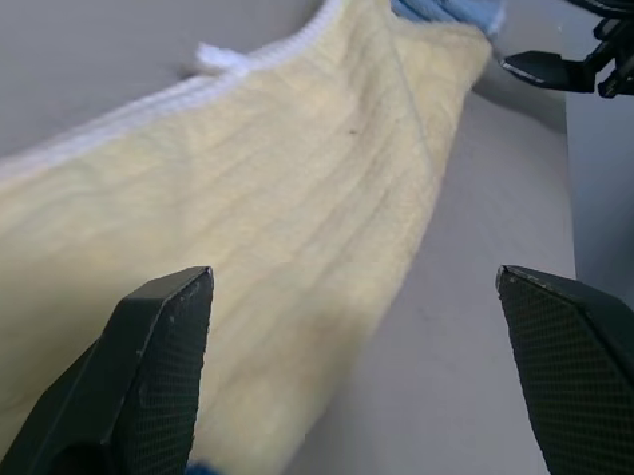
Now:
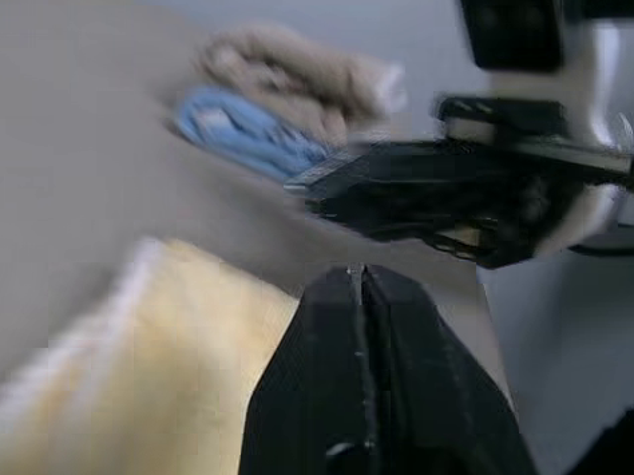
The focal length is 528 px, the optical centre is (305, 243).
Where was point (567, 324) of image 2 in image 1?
out of view
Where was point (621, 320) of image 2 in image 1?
out of view
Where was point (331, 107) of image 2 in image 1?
out of view
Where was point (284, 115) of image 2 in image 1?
out of view
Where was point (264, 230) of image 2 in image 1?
hidden
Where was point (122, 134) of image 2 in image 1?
out of view
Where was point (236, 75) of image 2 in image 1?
out of view
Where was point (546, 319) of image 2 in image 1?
out of view
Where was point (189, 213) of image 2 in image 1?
hidden
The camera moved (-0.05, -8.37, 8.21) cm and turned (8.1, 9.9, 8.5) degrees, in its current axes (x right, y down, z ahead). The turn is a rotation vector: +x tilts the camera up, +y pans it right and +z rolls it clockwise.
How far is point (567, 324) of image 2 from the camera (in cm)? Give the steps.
In image 1: out of view, so can't triangulate
Depth by eye ≈ 88.3 cm
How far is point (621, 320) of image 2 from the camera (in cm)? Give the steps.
In image 1: out of view, so can't triangulate
Depth by eye ≈ 86.3 cm
